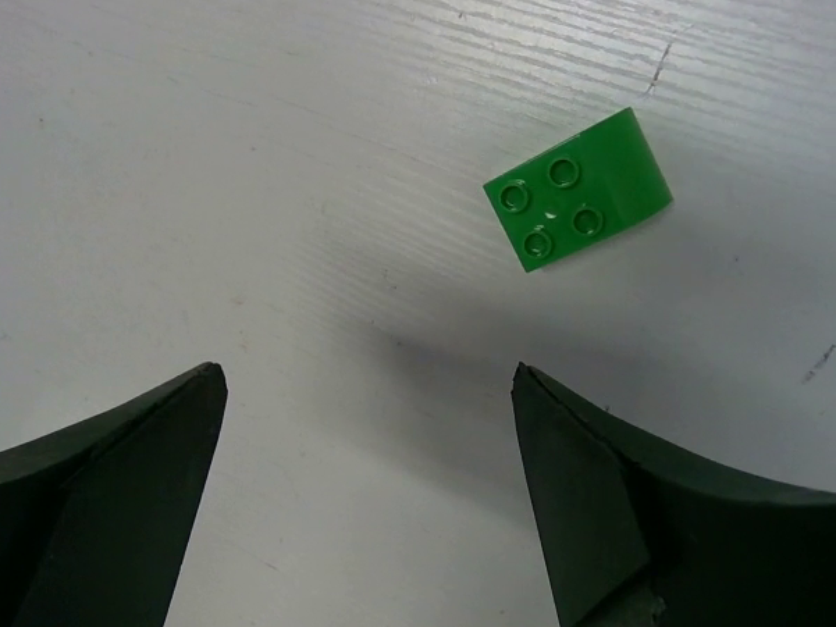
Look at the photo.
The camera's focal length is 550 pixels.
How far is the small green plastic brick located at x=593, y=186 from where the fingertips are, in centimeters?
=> 8.6 centimeters
